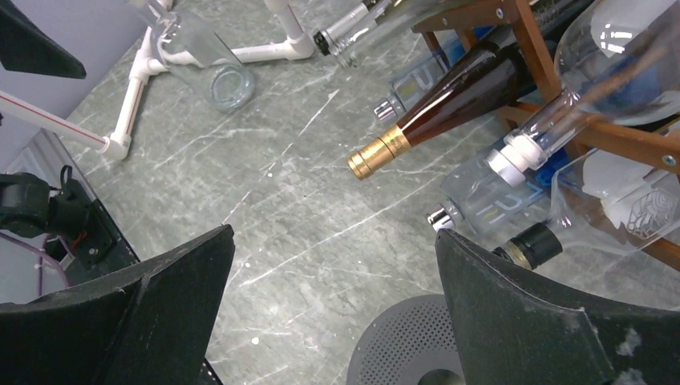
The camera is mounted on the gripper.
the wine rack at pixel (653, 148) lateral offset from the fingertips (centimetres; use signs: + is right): 19.4
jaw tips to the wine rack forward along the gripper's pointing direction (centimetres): 7.5
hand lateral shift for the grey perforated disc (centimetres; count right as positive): 6.6
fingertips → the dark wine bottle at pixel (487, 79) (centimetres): 24.9
